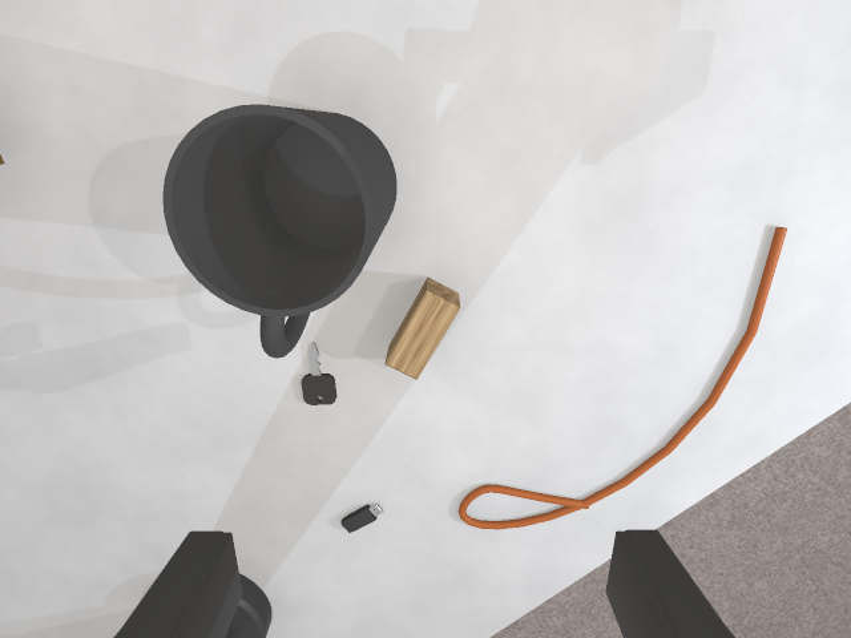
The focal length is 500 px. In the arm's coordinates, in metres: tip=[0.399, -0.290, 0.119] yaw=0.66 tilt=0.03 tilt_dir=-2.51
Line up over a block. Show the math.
Block: at (423, 328)
Spot straight below the gripper: (434, 265)
Offset right in the picture ≈ -0.006 m
Offset up in the picture ≈ -0.029 m
Picture right, in the arm's axes = (cos(yaw), sin(yaw)) = (cos(0.66), sin(0.66)) = (0.790, 0.613)
Picture up, in the arm's axes = (-sin(yaw), cos(yaw)) = (-0.613, 0.790)
Move = offset right * picture right + offset up * picture up = -0.006 * (0.790, 0.613) + (-0.029) * (-0.613, 0.790) = (0.013, -0.027) m
Target = tip + move = (0.399, -0.290) + (0.013, -0.027) = (0.412, -0.317) m
Distance to move = sqrt(0.013^2 + (-0.027)^2) = 0.030 m
Lined up to begin with (within 0.02 m)? 0.030 >= 0.02, so no
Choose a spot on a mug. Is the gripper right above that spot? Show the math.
Mug: at (278, 210)
Spot straight below the gripper: (434, 265)
Offset right in the picture ≈ -0.087 m
Offset up in the picture ≈ 0.031 m
Picture right, in the arm's axes = (cos(yaw), sin(yaw)) = (cos(0.66), sin(0.66)) = (0.790, 0.613)
Picture up, in the arm's axes = (-sin(yaw), cos(yaw)) = (-0.613, 0.790)
Move = offset right * picture right + offset up * picture up = -0.087 * (0.790, 0.613) + 0.031 * (-0.613, 0.790) = (-0.088, -0.029) m
Target = tip + move = (0.399, -0.290) + (-0.088, -0.029) = (0.311, -0.319) m
Distance to move = sqrt((-0.088)^2 + (-0.029)^2) = 0.093 m
Lined up (within 0.02 m)? 0.093 >= 0.02, so no
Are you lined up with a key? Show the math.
Key: at (318, 382)
Spot straight below the gripper: (434, 265)
Offset right in the picture ≈ -0.073 m
Offset up in the picture ≈ -0.076 m
Picture right, in the arm's axes = (cos(yaw), sin(yaw)) = (cos(0.66), sin(0.66)) = (0.790, 0.613)
Picture up, in the arm's axes = (-sin(yaw), cos(yaw)) = (-0.613, 0.790)
Move = offset right * picture right + offset up * picture up = -0.073 * (0.790, 0.613) + (-0.076) * (-0.613, 0.790) = (-0.011, -0.105) m
Target = tip + move = (0.399, -0.290) + (-0.011, -0.105) = (0.388, -0.395) m
Distance to move = sqrt((-0.011)^2 + (-0.105)^2) = 0.106 m
Lined up (within 0.02 m)? 0.106 >= 0.02, so no
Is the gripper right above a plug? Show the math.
Plug: at (361, 517)
Spot straight below the gripper: (434, 265)
Offset right in the picture ≈ -0.050 m
Offset up in the picture ≈ -0.182 m
Picture right, in the arm's axes = (cos(yaw), sin(yaw)) = (cos(0.66), sin(0.66)) = (0.790, 0.613)
Picture up, in the arm's axes = (-sin(yaw), cos(yaw)) = (-0.613, 0.790)
Move = offset right * picture right + offset up * picture up = -0.050 * (0.790, 0.613) + (-0.182) * (-0.613, 0.790) = (0.072, -0.174) m
Target = tip + move = (0.399, -0.290) + (0.072, -0.174) = (0.471, -0.464) m
Distance to move = sqrt(0.072^2 + (-0.174)^2) = 0.188 m
Lined up (within 0.02 m)? 0.188 >= 0.02, so no
